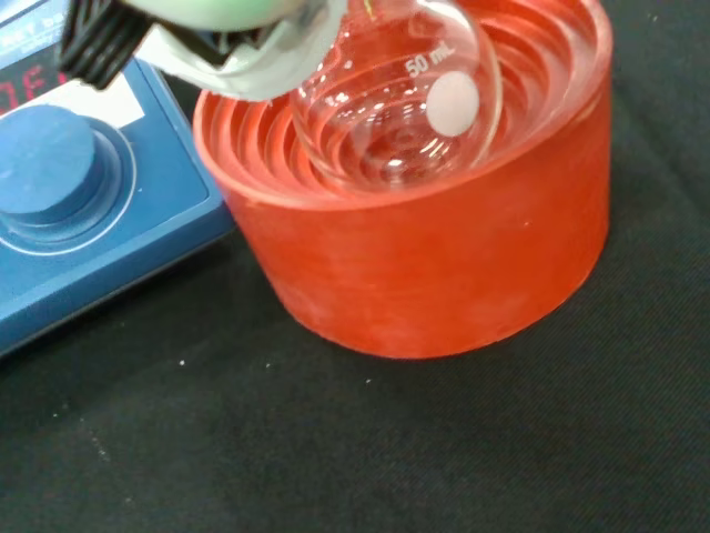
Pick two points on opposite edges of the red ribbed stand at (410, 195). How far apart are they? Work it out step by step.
Physical span ≈ 8.2 cm
Edge pixels: (255, 251), (609, 125)
Apparent span = sqrt((609 - 255)^2 + (251 - 125)^2) = 376 px
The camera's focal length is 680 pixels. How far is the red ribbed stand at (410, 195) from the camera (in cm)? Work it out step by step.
Distance = focal length * physical span / apparent span = 680 * 8.2 / 376 = 14.8 cm
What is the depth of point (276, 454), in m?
0.151
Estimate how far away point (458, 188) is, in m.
0.122
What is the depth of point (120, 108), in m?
0.187
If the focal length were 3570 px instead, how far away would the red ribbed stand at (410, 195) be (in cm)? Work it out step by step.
Distance = focal length * physical span / apparent span = 3570 * 8.2 / 376 = 77.9 cm
